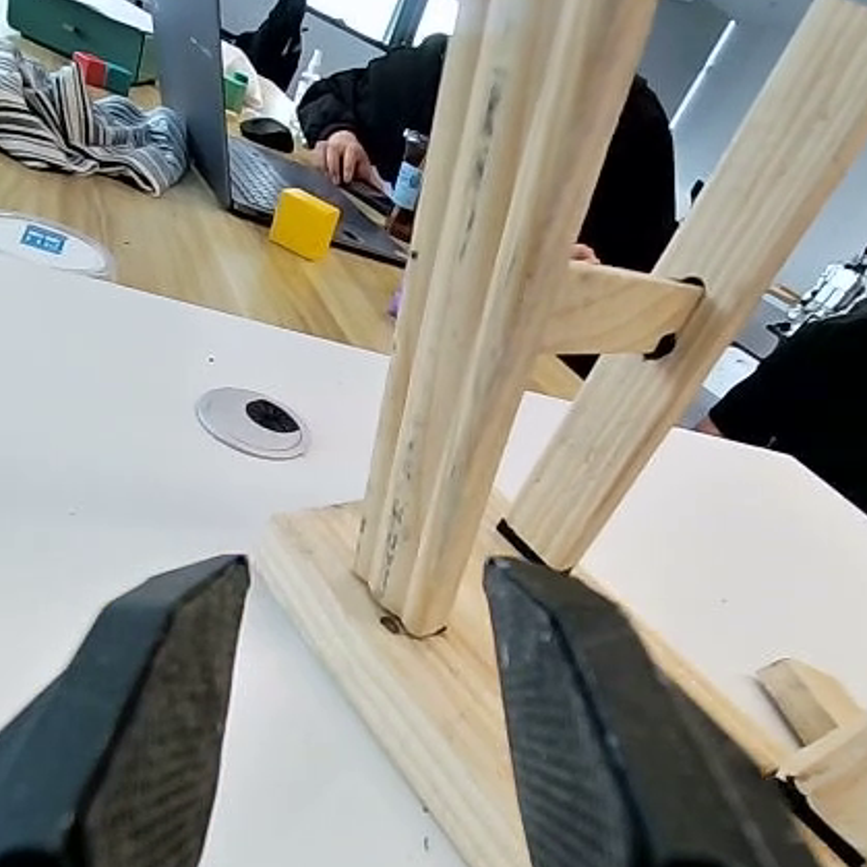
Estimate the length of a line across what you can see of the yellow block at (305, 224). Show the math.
Physical span ≈ 6.4 cm
Opposite edges: (275, 210), (332, 238)
Span in the image = sqrt((332 - 275)^2 + (238 - 210)^2) = 64 px
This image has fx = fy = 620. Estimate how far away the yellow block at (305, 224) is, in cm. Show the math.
Depth = focal length * physical span / span in the image = 620 * 6.4 / 64 = 62.0 cm
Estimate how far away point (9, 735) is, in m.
0.06
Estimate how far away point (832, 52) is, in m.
0.20
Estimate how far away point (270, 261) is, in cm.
60.2
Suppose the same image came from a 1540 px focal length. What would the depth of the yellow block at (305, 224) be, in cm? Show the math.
Depth = focal length * physical span / span in the image = 1540 * 6.4 / 64 = 154.0 cm
